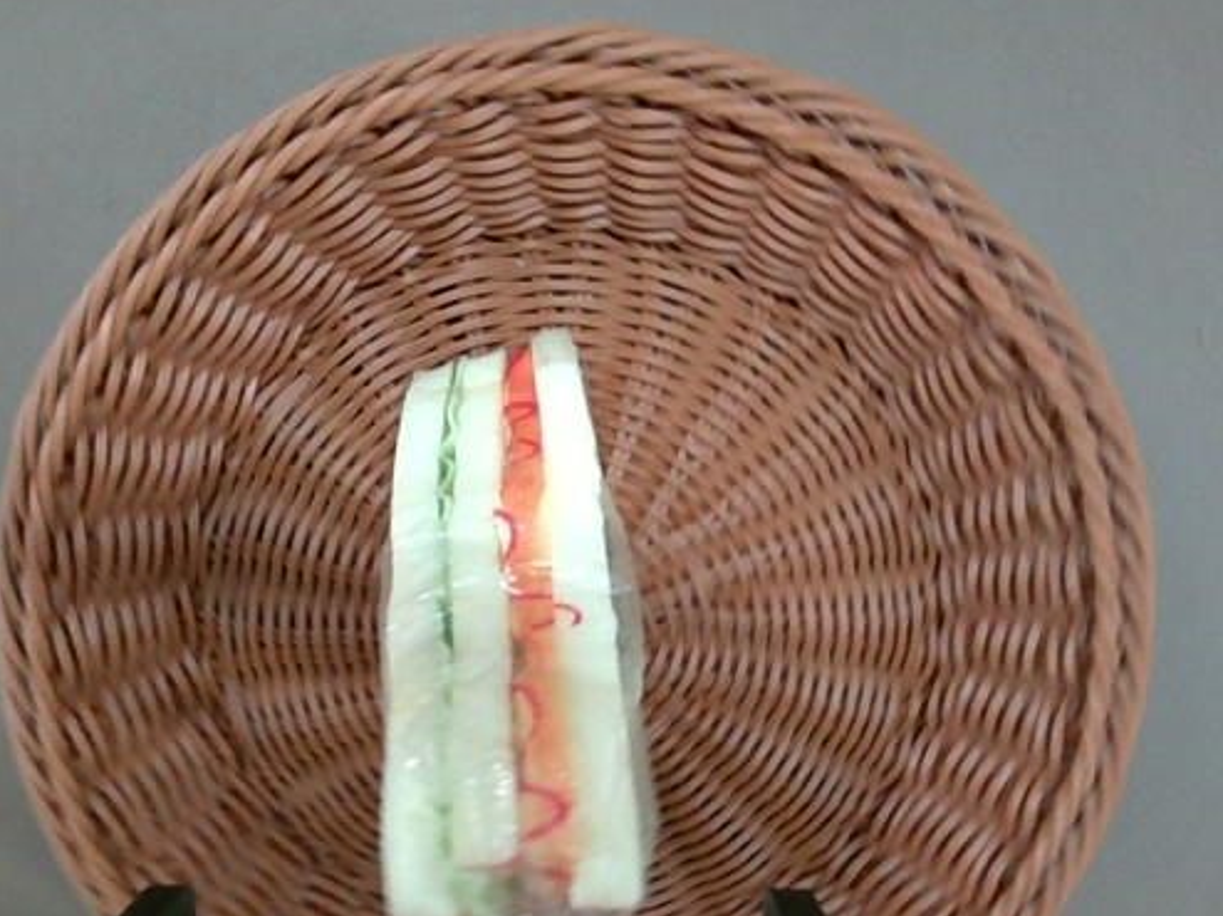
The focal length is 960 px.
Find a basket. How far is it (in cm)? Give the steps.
Pixel: (924, 362)
Opposite edges: (64, 862), (1075, 315)
Apparent span = sqrt((1075 - 64)**2 + (862 - 315)**2) = 1149 px
Actual span ~ 29.0 cm
Depth = focal length * actual span / apparent span = 960 * 29.0 / 1149 = 24.2 cm
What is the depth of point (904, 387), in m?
0.262
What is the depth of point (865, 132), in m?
0.218
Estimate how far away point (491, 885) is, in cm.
18.1
